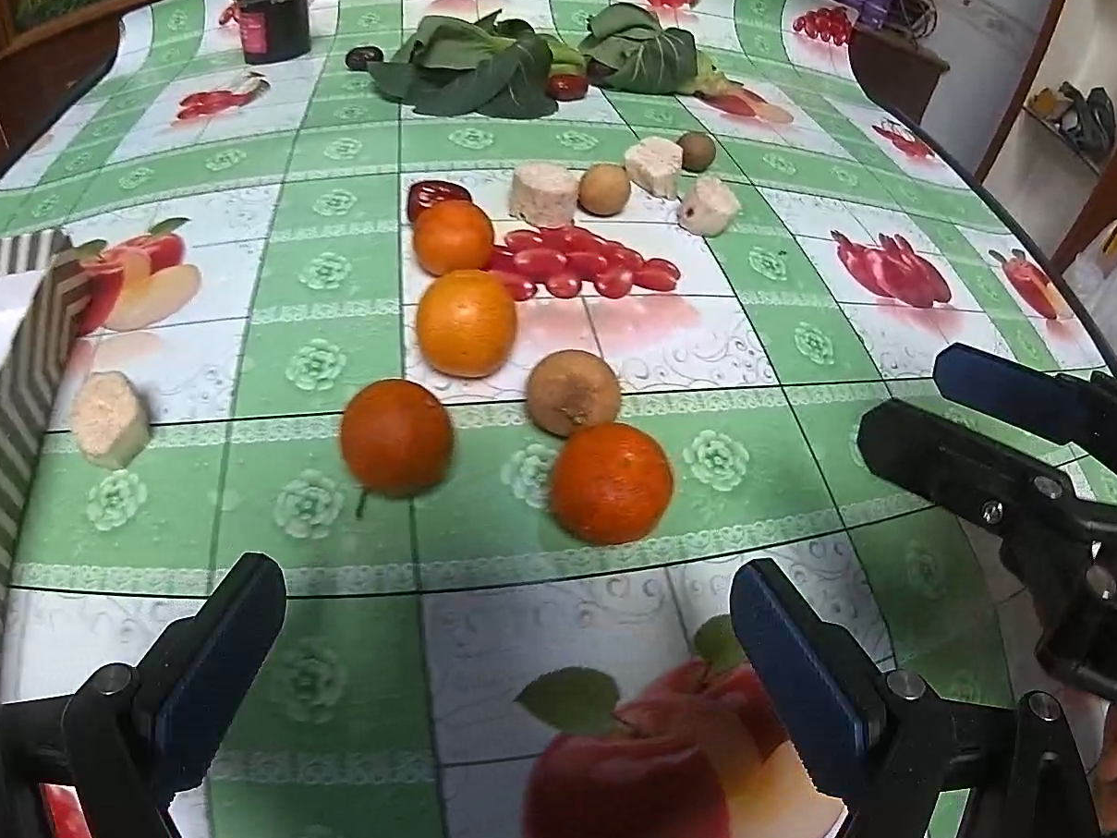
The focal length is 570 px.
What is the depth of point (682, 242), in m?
0.240
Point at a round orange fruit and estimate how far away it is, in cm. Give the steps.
Position in the image: (613, 474)
Edge pixels: (583, 539), (638, 429)
Size in the image = sqrt((638 - 583)^2 + (539 - 429)^2) = 123 px
Real size: about 3.2 cm
Depth = focal length * real size / size in the image = 570 * 3.2 / 123 = 14.8 cm
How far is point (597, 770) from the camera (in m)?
0.116
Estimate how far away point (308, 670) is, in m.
0.126
